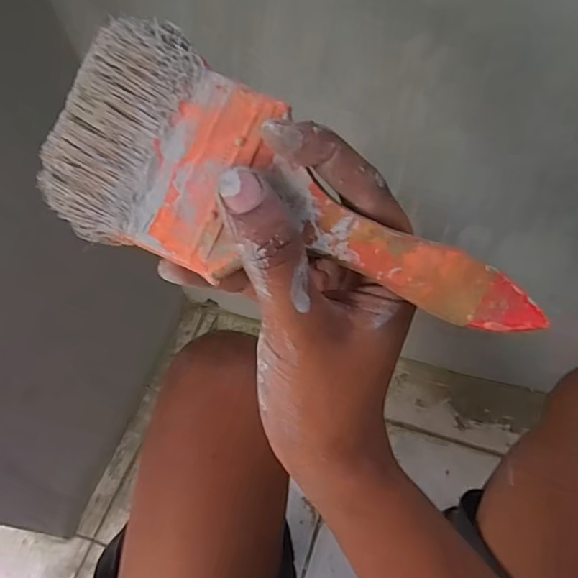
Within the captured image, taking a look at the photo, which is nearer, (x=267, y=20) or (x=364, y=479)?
(x=364, y=479)

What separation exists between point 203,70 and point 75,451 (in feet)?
2.109

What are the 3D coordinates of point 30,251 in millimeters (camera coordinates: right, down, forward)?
(-262, -38, 510)

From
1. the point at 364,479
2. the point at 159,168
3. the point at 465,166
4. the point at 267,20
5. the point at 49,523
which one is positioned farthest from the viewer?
the point at 49,523

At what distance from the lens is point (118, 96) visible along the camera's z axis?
0.173m

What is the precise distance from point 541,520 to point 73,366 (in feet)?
1.753

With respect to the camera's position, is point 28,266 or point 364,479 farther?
point 28,266

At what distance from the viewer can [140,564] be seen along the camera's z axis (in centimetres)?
33.9

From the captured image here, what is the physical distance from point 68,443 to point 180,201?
1.975 feet

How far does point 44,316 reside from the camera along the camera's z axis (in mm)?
565

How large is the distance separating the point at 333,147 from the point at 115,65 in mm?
80

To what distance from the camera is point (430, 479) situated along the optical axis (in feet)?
2.380

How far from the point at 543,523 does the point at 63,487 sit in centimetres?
59.7

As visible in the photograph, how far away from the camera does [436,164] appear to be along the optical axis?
0.498 meters

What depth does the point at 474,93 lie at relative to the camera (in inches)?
17.03

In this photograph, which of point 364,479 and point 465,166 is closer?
point 364,479

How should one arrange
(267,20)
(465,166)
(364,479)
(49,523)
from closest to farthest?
(364,479), (267,20), (465,166), (49,523)

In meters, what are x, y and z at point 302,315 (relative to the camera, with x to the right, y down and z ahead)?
(0.005, 0.009, 0.174)

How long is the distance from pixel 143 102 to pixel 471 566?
0.775ft

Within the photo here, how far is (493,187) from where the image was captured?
50.3 cm

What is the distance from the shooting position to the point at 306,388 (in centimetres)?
18.0

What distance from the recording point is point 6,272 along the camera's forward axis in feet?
1.617

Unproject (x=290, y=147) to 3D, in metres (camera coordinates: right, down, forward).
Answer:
(0.000, -0.046, 0.165)
